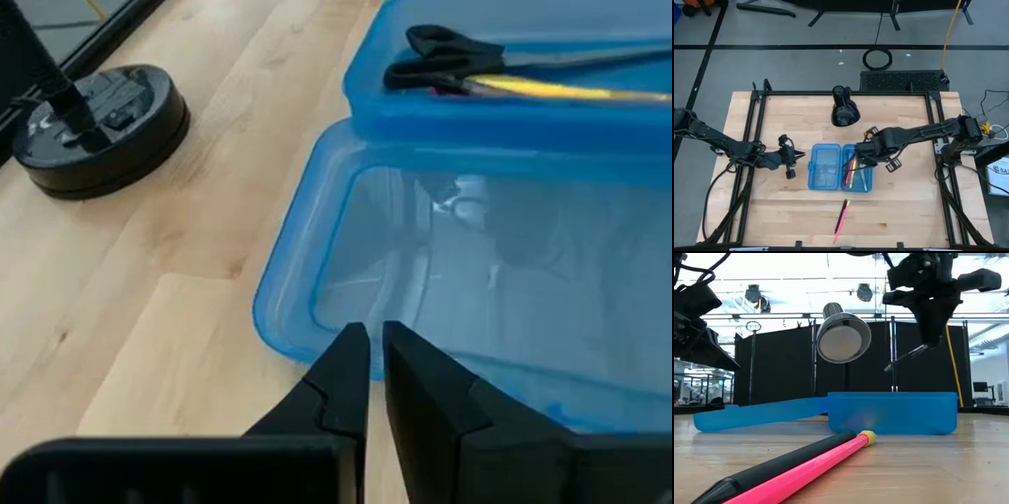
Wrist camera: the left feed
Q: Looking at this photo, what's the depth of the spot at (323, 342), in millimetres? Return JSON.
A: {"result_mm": 207}
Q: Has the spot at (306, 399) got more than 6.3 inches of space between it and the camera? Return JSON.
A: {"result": false}
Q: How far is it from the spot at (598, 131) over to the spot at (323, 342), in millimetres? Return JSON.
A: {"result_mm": 163}
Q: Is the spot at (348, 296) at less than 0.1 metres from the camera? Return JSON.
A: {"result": false}
